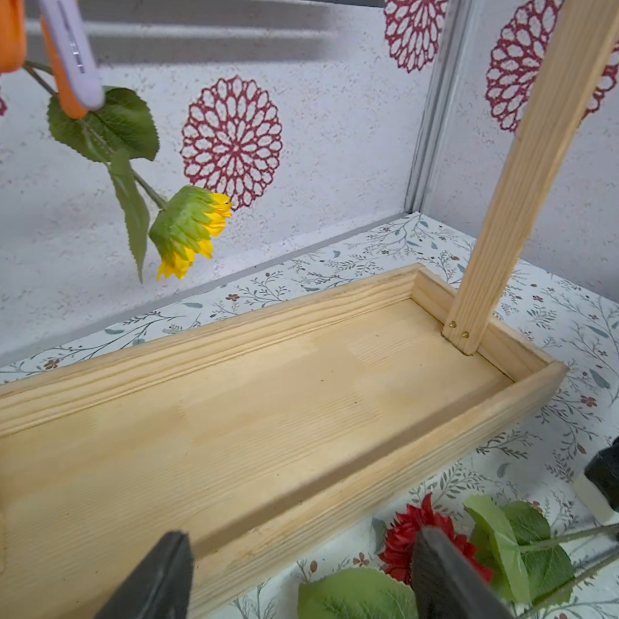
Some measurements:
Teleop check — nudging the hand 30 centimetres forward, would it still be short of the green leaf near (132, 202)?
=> No.
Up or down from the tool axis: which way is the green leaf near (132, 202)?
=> Up.
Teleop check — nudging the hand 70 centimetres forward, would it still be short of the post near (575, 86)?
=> No.
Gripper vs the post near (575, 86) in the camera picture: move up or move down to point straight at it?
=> Up.
